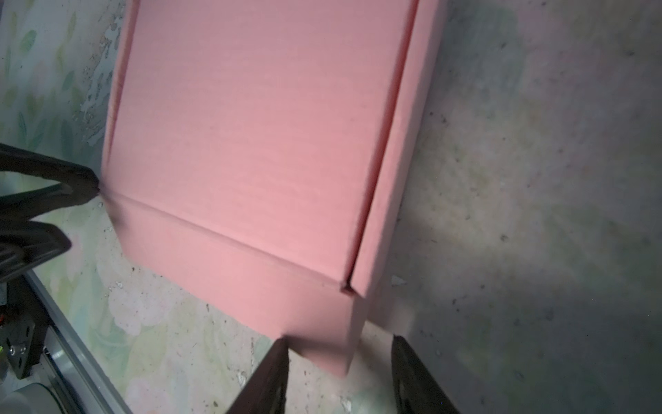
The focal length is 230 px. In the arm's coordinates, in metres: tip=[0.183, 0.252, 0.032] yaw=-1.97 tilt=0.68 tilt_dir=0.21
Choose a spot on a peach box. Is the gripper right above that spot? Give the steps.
Peach box: pixel (265, 108)
Going straight down, the gripper lands at: (334, 350)
Error right in the image ≈ -0.016 m
Error up in the image ≈ 0.088 m
Image right, in the arm's axes = (cos(yaw), sin(yaw)) = (cos(-1.97), sin(-1.97)) = (-0.389, -0.921)
Image up, in the arm's axes = (-sin(yaw), cos(yaw)) = (0.921, -0.389)
Move = error right × image right + error up × image up = -0.016 × (-0.389, -0.921) + 0.088 × (0.921, -0.389) = (0.087, -0.019) m
Target = tip + move = (0.183, 0.252) + (0.087, -0.019) = (0.270, 0.233) m
Distance to move = √(0.087² + (-0.019)²) = 0.089 m
Lined up (within 0.02 m)? 0.089 ≥ 0.02, so no
